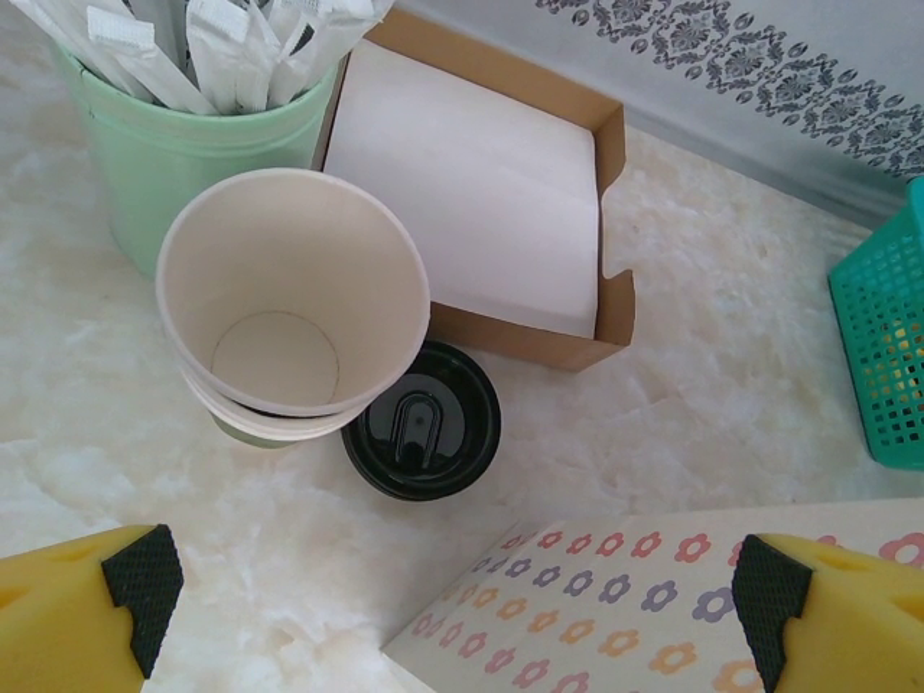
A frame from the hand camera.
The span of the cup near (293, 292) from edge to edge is 87 mm.
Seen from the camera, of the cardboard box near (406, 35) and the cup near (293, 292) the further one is the cardboard box.
